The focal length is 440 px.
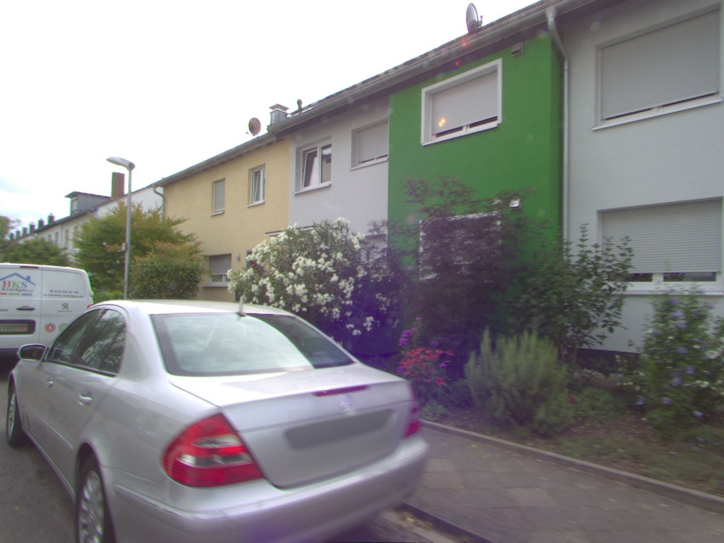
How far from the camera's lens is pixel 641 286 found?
8.28 meters

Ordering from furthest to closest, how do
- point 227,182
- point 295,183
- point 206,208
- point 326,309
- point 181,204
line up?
point 181,204 → point 206,208 → point 227,182 → point 295,183 → point 326,309

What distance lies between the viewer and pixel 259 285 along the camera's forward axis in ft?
24.4

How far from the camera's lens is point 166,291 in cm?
1101

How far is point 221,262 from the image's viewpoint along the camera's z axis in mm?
16650

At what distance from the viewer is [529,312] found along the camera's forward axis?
5.89 m

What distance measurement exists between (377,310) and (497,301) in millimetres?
2165

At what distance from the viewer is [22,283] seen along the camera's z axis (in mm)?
7738

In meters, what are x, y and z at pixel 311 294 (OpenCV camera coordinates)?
(-0.74, 0.32, 6.47)

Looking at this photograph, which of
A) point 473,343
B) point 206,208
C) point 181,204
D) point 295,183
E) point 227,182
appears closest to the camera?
point 473,343

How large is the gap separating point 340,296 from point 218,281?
1157 cm

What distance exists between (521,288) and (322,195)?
7135 mm

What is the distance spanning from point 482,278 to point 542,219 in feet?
6.04

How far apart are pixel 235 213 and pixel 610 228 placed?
39.2 ft

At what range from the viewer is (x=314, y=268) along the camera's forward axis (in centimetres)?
641

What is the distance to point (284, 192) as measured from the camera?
13.5m

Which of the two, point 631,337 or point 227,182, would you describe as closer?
point 631,337

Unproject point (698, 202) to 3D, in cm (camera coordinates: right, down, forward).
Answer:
(492, -96, 636)

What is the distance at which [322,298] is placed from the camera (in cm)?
650

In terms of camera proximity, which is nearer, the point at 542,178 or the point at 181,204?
the point at 542,178

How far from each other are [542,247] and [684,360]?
11.5 feet

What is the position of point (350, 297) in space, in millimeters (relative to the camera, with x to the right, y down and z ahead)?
(-167, 388, 6738)

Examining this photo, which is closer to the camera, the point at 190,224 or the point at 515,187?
the point at 515,187
